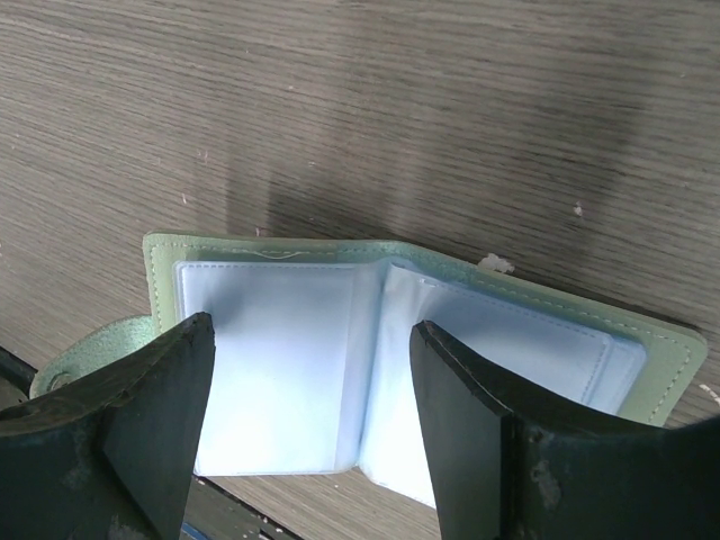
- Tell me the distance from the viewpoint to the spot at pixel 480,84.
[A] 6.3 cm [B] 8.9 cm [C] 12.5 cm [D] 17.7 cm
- C
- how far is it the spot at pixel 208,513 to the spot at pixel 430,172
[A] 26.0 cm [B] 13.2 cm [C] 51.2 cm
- A
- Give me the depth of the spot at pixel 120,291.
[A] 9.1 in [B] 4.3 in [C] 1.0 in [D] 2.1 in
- A
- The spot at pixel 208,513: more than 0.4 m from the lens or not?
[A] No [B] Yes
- A
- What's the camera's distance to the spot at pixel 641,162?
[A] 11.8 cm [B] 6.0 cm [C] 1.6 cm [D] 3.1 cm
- A
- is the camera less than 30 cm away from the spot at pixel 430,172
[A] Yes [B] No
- A
